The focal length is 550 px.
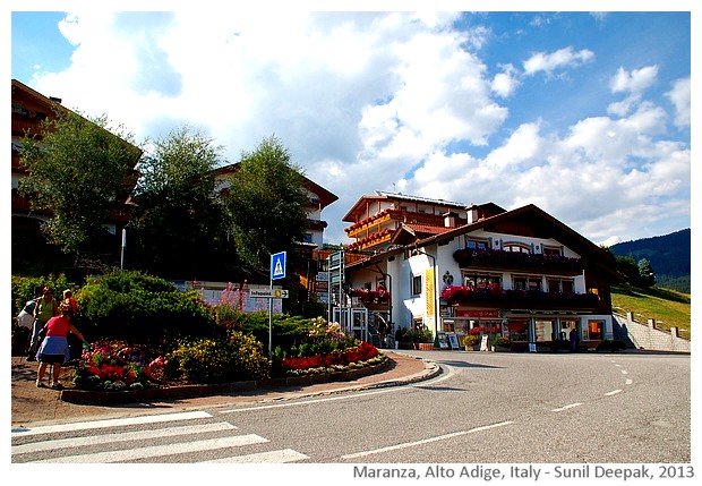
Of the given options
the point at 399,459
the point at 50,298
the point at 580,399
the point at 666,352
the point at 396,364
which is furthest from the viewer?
the point at 666,352

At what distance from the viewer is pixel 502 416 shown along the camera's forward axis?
8.48 m

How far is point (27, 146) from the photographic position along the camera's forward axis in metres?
28.2

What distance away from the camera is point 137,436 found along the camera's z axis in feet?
23.7

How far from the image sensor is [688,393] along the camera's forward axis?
1110cm

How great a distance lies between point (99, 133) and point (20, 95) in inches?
332

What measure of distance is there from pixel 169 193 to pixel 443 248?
15.8 m

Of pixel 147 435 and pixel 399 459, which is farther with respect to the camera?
pixel 147 435

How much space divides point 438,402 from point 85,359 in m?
7.11

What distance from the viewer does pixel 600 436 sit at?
23.1 feet

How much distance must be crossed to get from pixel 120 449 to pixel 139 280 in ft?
27.9

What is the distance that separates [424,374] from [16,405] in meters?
8.73

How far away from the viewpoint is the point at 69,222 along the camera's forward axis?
2644cm

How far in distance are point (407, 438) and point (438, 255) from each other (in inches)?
1018

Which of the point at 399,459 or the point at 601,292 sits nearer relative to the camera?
the point at 399,459

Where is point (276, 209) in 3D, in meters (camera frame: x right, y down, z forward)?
(-4.00, -1.83, 29.58)

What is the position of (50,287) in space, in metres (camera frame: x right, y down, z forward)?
(-7.72, 1.13, 14.06)

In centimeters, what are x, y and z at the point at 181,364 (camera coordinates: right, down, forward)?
(-351, 252, 1138)

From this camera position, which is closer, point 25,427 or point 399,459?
point 399,459

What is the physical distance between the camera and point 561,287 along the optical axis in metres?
37.5

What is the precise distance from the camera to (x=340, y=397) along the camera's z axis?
34.9ft

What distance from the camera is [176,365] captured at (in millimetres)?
11594

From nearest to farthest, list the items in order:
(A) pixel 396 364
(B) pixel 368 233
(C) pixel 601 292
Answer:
(A) pixel 396 364 → (C) pixel 601 292 → (B) pixel 368 233
